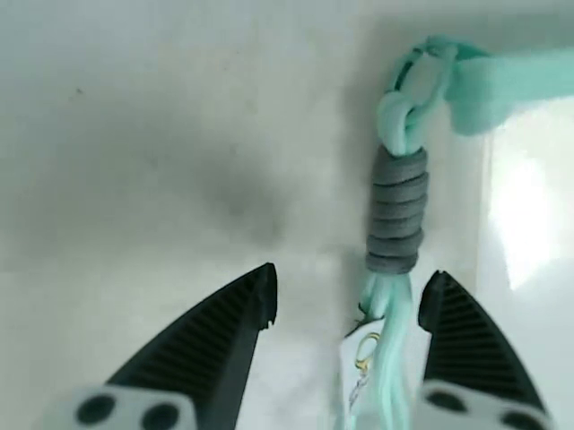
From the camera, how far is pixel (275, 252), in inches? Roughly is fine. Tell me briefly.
Measured from the camera, pixel (275, 252) is 6 in away.
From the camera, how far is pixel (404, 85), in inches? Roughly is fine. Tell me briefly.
Measured from the camera, pixel (404, 85) is 5 in away.
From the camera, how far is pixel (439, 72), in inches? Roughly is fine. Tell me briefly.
Measured from the camera, pixel (439, 72) is 5 in away.
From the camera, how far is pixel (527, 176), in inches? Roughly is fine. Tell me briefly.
Measured from the camera, pixel (527, 176) is 6 in away.
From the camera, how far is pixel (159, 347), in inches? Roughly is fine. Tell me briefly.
Measured from the camera, pixel (159, 347) is 4 in away.
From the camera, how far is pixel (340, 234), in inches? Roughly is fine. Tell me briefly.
Measured from the camera, pixel (340, 234) is 6 in away.
